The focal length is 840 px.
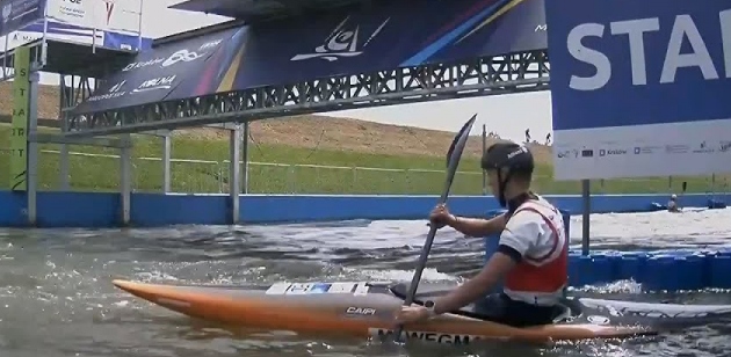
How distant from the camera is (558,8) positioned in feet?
19.0

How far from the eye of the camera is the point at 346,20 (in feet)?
49.8

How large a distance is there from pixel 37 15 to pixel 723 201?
3049 centimetres

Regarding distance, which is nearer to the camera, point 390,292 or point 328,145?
point 390,292

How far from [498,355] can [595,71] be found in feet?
6.85

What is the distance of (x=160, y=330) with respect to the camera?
5742mm

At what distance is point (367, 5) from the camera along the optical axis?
15139 mm

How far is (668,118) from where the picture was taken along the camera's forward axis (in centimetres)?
558

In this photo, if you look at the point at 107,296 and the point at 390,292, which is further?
the point at 107,296

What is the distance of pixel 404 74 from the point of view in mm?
13686

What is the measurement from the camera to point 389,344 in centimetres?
522

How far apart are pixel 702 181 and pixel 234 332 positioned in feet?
142

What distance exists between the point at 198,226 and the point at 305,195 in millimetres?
5262

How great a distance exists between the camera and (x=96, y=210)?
1983cm

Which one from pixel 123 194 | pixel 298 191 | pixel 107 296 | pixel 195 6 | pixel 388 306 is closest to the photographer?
pixel 388 306

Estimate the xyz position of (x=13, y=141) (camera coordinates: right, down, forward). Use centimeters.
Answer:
(-812, -84, 1897)

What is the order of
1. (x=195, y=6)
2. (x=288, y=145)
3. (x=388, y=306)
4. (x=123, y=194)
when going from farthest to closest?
(x=288, y=145) → (x=123, y=194) → (x=195, y=6) → (x=388, y=306)

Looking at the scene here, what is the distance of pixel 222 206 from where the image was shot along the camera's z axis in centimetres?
2185

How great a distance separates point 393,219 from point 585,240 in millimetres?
20003

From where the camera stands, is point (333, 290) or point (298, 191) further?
point (298, 191)

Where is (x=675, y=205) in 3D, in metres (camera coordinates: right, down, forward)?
(11.78, 1.03, 32.85)

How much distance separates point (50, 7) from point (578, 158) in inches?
613

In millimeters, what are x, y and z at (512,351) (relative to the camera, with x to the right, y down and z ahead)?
(838, 994, 4912)
